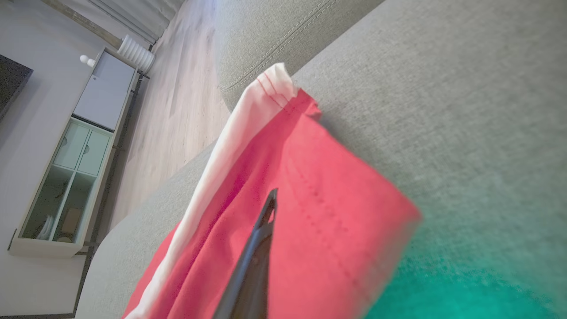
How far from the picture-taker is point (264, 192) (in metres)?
0.122

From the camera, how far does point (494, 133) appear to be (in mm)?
74

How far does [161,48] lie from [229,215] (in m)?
3.383

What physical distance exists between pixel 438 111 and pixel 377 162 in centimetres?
3.2

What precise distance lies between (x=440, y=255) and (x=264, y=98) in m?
0.104

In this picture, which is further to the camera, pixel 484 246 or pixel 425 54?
pixel 425 54

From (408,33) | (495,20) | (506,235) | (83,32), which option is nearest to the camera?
(506,235)

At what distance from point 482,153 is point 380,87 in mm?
59

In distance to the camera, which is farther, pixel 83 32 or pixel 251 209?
pixel 83 32

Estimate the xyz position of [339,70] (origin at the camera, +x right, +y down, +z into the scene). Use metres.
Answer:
(0.037, -0.071, 0.144)

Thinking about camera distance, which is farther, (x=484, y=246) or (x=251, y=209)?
(x=251, y=209)

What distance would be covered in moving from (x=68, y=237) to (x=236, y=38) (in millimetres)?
2054

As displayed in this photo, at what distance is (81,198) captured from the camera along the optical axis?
5.576ft

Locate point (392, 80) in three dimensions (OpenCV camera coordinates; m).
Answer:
(0.056, -0.049, 0.111)

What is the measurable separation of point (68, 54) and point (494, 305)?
335.7 cm

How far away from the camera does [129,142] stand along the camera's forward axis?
82.16 inches

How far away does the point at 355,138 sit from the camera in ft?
0.366

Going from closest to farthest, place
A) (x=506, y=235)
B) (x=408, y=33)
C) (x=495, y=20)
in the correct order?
(x=506, y=235) → (x=495, y=20) → (x=408, y=33)

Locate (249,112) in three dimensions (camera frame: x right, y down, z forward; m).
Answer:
(-0.019, -0.034, 0.116)

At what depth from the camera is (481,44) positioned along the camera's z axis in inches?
3.49

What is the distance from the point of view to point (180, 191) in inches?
9.45

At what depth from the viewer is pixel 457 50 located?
9.5cm

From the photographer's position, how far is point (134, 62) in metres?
2.506
